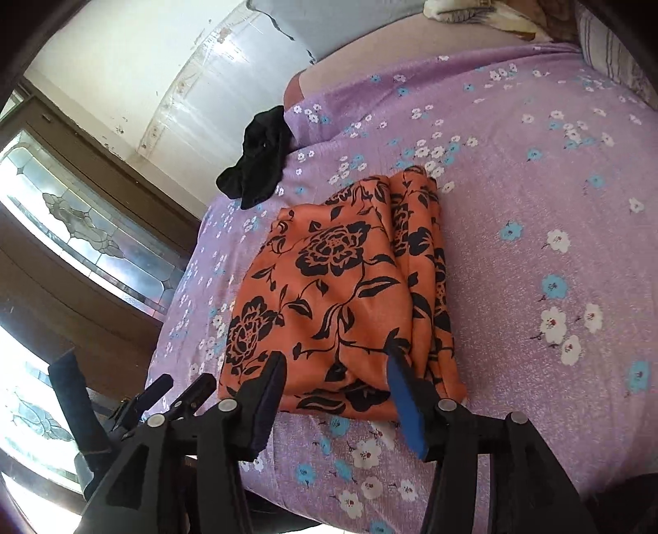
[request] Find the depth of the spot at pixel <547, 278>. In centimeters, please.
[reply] Maybe 14.0 cm.
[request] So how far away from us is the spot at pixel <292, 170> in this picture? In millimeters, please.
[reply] About 566 mm from the camera.
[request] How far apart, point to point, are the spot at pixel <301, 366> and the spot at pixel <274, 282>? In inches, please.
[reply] About 4.3 in, straight-line.
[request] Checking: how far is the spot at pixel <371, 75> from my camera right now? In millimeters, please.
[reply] It's 406 mm away.
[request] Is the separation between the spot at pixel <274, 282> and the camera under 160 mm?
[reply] No.
